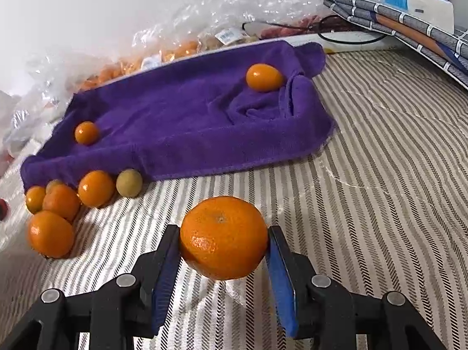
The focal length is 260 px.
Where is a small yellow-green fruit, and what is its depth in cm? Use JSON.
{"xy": [129, 183], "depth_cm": 20.9}
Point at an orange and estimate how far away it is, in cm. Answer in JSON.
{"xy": [223, 239], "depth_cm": 10.0}
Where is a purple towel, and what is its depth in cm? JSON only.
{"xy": [191, 117], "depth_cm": 28.0}
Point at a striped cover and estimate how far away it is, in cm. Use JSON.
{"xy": [418, 200], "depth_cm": 13.5}
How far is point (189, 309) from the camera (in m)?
0.13
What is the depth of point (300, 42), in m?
0.33
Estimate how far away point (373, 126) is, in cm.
19.9
